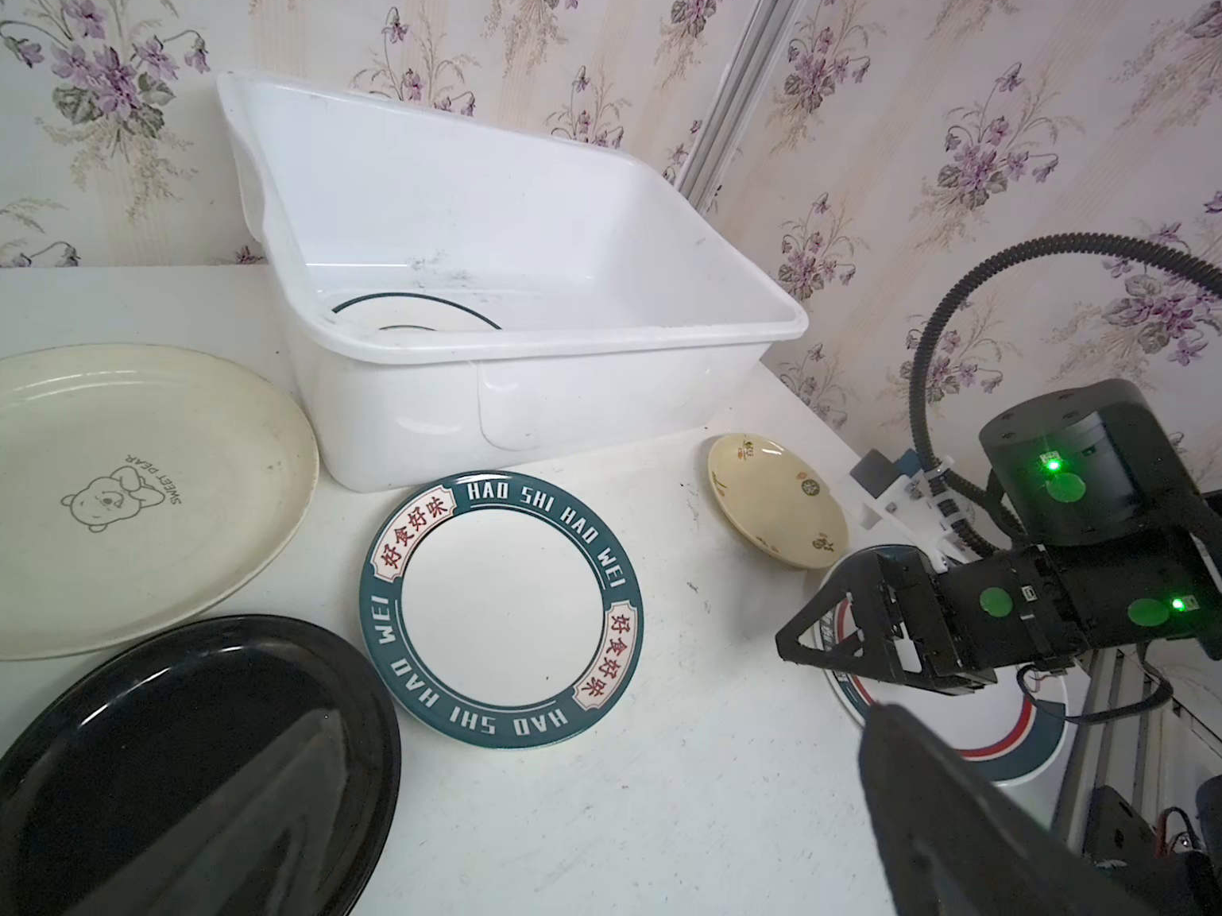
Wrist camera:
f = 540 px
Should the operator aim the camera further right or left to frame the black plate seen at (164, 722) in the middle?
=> left
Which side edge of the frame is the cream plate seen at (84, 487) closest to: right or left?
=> left
